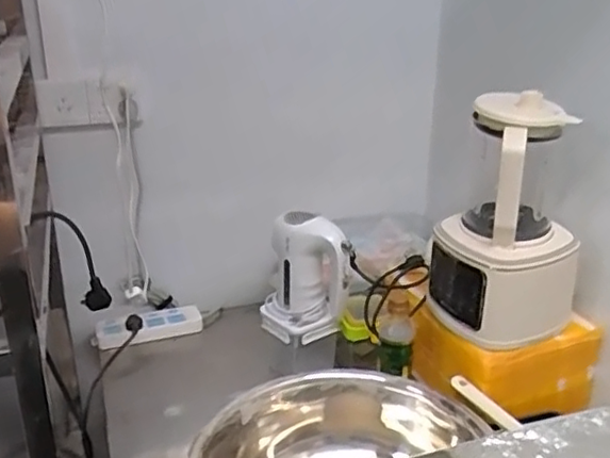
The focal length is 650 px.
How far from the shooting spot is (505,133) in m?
0.863

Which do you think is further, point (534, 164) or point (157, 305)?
point (157, 305)

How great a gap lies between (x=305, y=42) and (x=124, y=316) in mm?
762

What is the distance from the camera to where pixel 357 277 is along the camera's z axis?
124.4 centimetres

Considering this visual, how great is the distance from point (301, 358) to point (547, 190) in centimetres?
51.6

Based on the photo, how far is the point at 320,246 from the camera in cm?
110.6

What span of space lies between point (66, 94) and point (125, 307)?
44.1 cm

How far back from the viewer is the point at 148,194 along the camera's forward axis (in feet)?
5.553

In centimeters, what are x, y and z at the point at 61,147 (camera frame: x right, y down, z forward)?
(-45.2, -15.1, 120.7)

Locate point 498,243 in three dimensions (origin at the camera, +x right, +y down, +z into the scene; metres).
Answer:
(0.275, 0.020, 0.926)

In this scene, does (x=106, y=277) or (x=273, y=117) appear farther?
(x=273, y=117)

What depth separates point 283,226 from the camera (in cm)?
110.1

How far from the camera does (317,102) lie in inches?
70.60

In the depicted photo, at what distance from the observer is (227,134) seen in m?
1.621

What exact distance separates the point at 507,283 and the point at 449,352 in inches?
8.48

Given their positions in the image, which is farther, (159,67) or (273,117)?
(273,117)

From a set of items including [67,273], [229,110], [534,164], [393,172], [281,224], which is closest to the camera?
[534,164]

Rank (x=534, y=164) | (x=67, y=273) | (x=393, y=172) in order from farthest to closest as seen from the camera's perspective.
(x=393, y=172) → (x=67, y=273) → (x=534, y=164)

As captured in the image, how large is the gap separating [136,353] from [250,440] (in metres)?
0.562

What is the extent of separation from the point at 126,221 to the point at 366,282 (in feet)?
1.580

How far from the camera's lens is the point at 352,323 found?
1142 mm

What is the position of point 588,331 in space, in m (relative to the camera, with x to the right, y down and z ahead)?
(0.434, 0.157, 0.998)

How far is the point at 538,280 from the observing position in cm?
93.6
